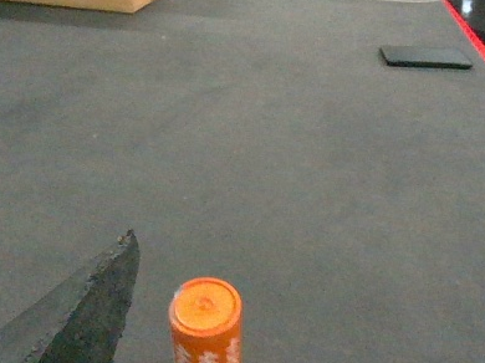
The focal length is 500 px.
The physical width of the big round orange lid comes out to 43mm.
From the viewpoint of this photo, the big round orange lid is 312mm away.
